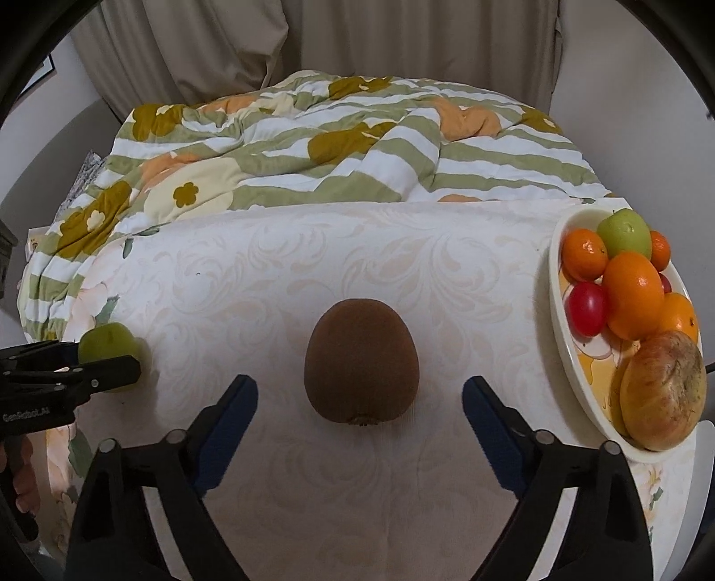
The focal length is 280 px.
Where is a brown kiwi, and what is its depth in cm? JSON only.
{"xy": [361, 376], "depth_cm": 10.9}
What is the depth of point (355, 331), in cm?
11.8
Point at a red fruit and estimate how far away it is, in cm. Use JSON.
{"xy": [586, 303], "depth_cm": 12.4}
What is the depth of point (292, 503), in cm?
11.5
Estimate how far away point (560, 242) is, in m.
0.14
